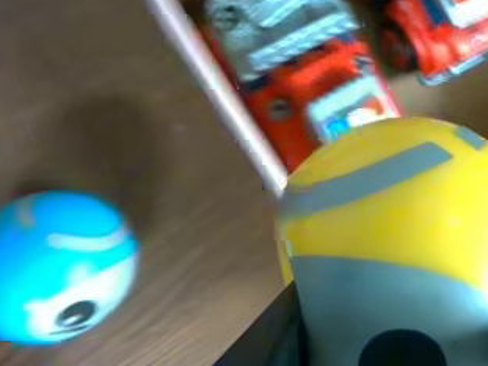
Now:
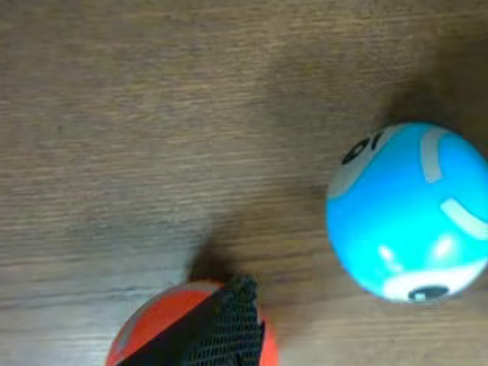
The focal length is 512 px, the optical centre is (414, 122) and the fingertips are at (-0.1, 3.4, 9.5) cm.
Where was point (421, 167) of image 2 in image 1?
[25, 227]
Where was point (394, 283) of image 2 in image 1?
[38, 321]
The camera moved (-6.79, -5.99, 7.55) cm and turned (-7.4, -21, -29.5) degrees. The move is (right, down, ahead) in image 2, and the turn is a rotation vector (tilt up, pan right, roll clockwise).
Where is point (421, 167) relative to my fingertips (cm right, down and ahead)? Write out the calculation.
In image 1: (25, 227)
Lens distortion: small
With the camera's turn undone = (25, 227) rotated by (7.4, 21, 29.5) degrees = (272, 23)
Parallax in x = 272 - 421 = -149 px
Pixels from centre = 272 - 414 = -142 px
Depth = (focal length * move right - pixels from centre * move ahead) / parallax = (512 * (-6.79) - (-142) * 7.55) / (-149) = (-3476.48 - (-1072.1)) / (-149) = -2404.38 / (-149) = 16.1 cm
Right of the camera = (x - centre x) * depth / focal length = (421 - 414) * 16.1 / 512 = 0.2 cm
Down from the camera = (y - centre y) * depth / focal length = (167 - 122) * 16.1 / 512 = 1.4 cm
Offset = (right, down, depth) - fingertips = (0.2, 1.4, 16.1) - (-0.1, 3.4, 9.5) = (0.3, -2.0, 6.6) cm
Is that point where the fingertips would close? no
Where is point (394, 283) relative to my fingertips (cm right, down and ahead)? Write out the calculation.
In image 1: (38, 321)
Lens distortion: small
With the camera's turn undone = (38, 321) rotated by (7.4, 21, 29.5) degrees = (250, 96)
Parallax in y = 96 - 283 = -187 px
Pixels from centre = 96 - 122 = -26 px
Depth = (focal length * move down - pixels from centre * move ahead) / parallax = (512 * (-5.99) - (-26) * 7.55) / (-187) = (-3066.88 - (-196.3)) / (-187) = -2870.58 / (-187) = 15.4 cm
Right of the camera = (x - centre x) * depth / focal length = (394 - 414) * 15.4 / 512 = -0.6 cm
Down from the camera = (y - centre y) * depth / focal length = (283 - 122) * 15.4 / 512 = 4.8 cm
Offset = (right, down, depth) - fingertips = (-0.6, 4.8, 15.4) - (-0.1, 3.4, 9.5) = (-0.5, 1.4, 5.9) cm
Is that point where the fingertips would close? no
